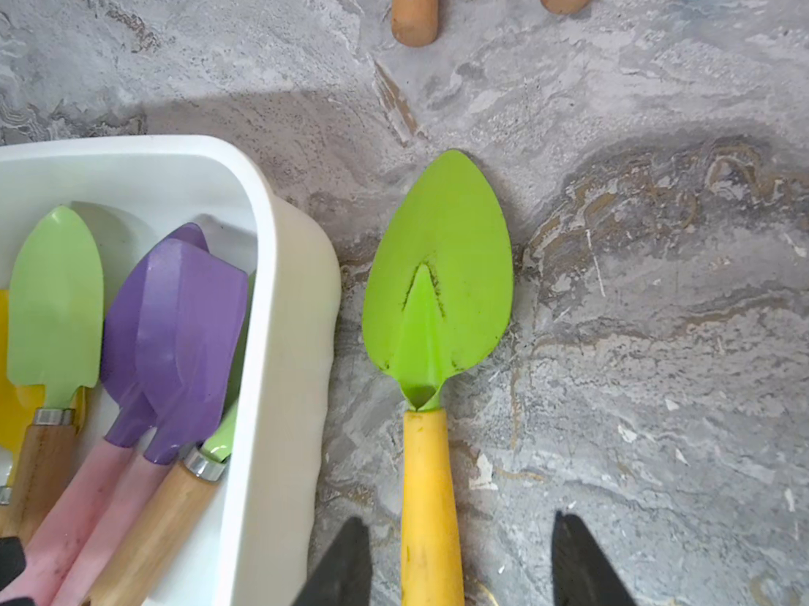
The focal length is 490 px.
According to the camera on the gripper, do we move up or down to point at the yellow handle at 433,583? Down.
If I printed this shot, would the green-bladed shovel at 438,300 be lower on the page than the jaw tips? No.
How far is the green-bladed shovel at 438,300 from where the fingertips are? Around 110 millimetres.
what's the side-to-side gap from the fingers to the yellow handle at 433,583 13 millimetres left.
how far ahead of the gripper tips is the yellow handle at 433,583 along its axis Around 48 millimetres.
